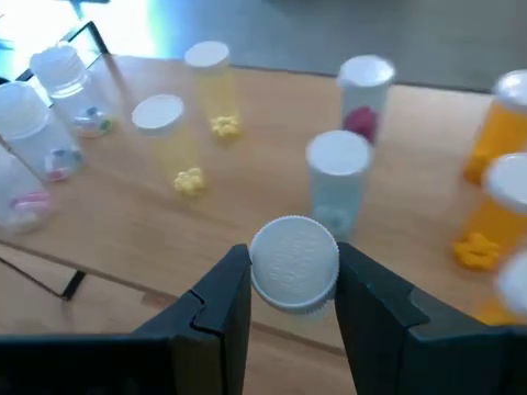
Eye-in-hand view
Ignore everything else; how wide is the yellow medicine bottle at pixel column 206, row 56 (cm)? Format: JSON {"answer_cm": 2.3}
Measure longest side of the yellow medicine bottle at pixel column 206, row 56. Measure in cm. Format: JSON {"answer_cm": 6.5}
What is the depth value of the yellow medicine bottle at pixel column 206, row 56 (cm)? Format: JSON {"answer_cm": 20.8}
